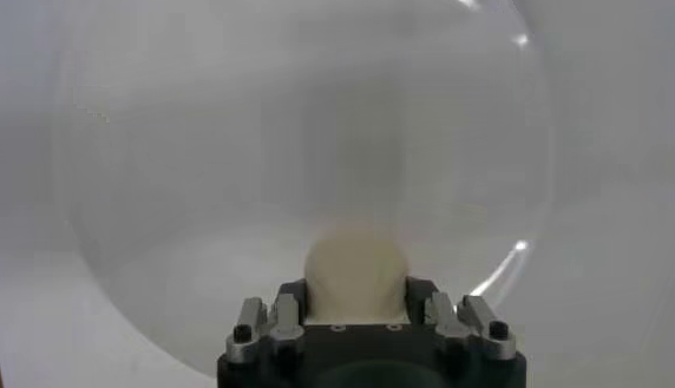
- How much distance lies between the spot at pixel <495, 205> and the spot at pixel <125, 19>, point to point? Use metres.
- Approximately 0.267 metres.
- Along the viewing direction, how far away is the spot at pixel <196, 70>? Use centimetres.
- Estimated at 24.8 centimetres.
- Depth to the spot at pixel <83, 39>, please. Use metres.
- It's about 0.226 metres away.
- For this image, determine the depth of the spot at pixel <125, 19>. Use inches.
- The depth is 9.1 inches.
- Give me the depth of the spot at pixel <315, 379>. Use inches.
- 5.1 inches.
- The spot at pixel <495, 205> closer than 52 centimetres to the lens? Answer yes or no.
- Yes.
